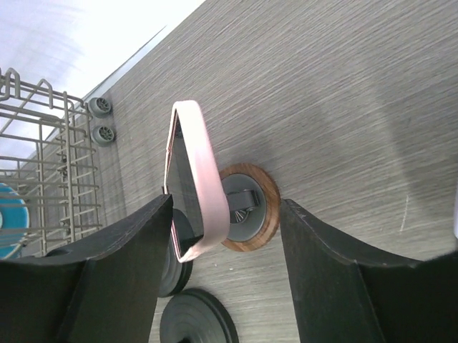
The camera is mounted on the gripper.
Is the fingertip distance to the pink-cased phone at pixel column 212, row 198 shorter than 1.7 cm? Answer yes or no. No.
